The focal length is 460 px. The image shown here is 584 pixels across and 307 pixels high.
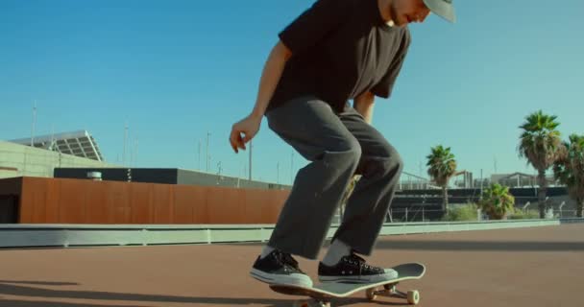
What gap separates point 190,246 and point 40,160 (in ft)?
166

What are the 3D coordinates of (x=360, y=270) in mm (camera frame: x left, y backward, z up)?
(-359, -2400, -610)

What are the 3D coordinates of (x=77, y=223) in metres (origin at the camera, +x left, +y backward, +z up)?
(6.46, -13.82, -2.09)

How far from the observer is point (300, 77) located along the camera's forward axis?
95.7 inches

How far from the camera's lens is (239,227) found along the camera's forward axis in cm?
1010

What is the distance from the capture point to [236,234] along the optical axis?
10.1 m

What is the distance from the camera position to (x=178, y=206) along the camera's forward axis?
16.4 m

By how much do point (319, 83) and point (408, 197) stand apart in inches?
2916

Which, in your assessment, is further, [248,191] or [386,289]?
[248,191]

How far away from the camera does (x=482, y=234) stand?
507 inches

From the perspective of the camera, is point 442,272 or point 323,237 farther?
point 442,272

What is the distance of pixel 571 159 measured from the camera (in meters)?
41.7

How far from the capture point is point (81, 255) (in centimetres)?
600

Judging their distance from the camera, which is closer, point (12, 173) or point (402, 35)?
point (402, 35)

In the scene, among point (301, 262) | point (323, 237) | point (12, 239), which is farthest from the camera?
point (12, 239)

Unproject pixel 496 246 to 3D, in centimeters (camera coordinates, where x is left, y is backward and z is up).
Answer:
(-347, -780, -157)

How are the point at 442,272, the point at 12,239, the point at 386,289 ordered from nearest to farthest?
the point at 386,289, the point at 442,272, the point at 12,239

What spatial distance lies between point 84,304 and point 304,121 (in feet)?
4.72

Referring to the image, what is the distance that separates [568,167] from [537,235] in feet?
118

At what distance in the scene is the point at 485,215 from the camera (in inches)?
1518

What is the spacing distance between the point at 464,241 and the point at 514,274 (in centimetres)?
617

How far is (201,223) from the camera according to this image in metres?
16.7

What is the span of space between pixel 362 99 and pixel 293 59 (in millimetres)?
678
